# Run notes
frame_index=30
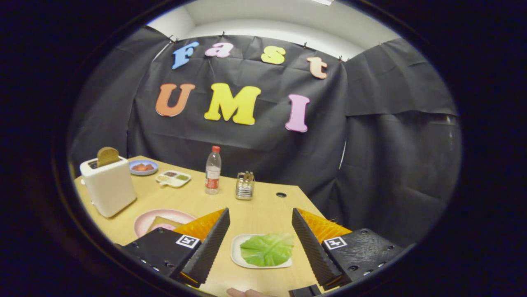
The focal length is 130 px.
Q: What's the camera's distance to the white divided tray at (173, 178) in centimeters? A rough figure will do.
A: 50 cm.
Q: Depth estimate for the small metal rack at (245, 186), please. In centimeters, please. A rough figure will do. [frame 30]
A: 53 cm.
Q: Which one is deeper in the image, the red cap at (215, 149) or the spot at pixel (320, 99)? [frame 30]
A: The spot at pixel (320, 99).
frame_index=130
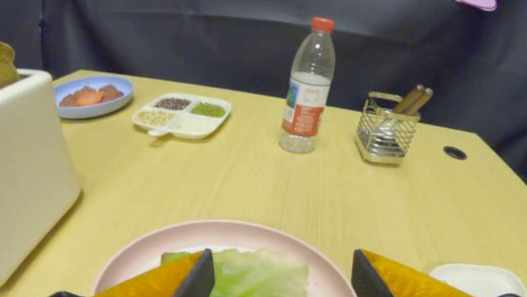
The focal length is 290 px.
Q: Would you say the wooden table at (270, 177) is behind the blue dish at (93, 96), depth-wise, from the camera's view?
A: Nope.
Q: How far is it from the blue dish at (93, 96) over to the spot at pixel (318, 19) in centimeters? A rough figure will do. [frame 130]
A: 46 cm.
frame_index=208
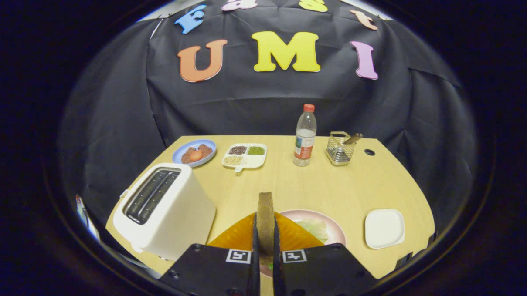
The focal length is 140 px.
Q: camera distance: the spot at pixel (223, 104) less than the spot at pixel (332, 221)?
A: Nope.
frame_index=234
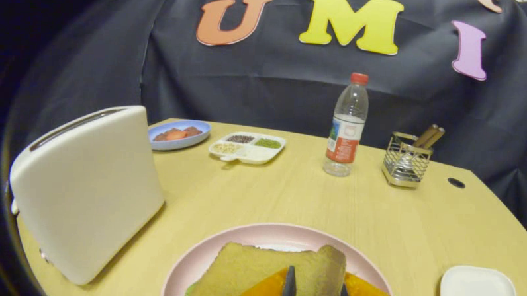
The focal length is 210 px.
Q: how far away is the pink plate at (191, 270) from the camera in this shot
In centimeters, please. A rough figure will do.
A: 17 cm.
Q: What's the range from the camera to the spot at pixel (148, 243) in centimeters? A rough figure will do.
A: 22 cm.
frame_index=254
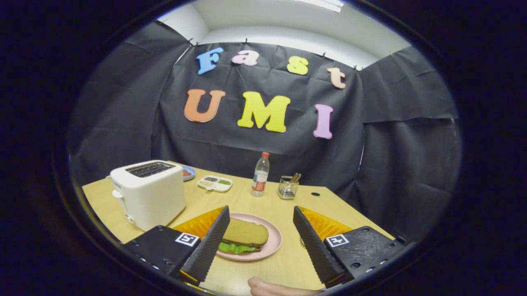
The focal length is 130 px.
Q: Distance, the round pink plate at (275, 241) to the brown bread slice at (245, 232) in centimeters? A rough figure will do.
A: 10 cm.
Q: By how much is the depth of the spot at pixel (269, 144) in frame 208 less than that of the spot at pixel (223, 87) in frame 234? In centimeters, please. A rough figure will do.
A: 19 cm.
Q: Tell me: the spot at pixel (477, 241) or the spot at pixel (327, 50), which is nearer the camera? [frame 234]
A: The spot at pixel (477, 241).
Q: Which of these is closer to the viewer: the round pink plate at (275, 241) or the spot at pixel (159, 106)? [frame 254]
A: The round pink plate at (275, 241).
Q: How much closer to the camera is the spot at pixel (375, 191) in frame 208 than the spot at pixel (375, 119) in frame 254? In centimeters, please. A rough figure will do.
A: 46 cm.
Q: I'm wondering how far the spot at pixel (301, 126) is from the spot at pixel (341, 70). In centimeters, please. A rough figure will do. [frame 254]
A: 87 cm.
